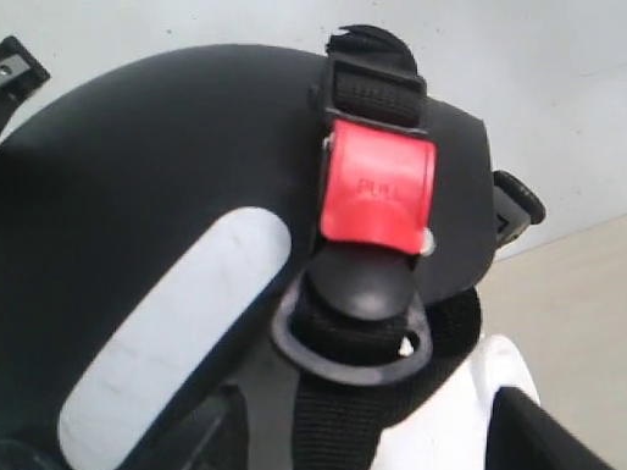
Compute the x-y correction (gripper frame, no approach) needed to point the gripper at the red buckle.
0.2 cm to the right; 4.8 cm up
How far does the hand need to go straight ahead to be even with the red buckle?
1.8 cm
